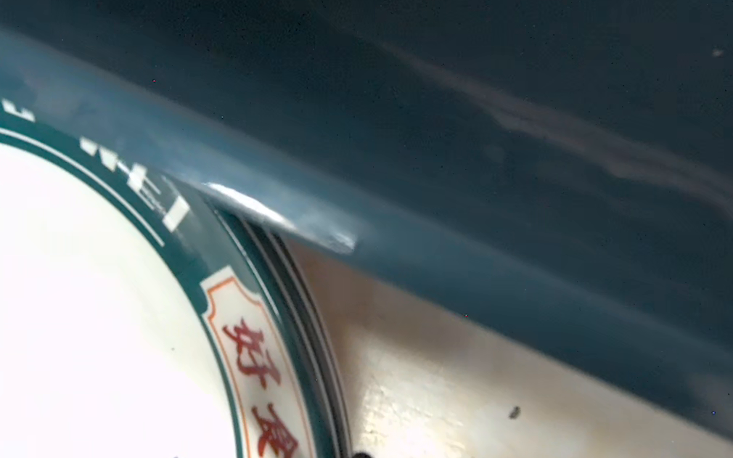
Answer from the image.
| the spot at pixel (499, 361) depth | 13 centimeters |
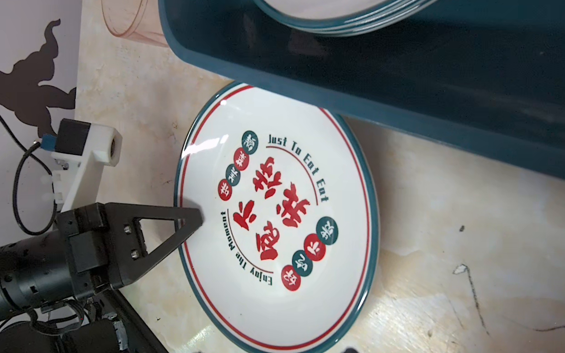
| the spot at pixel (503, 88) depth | 15 centimeters |
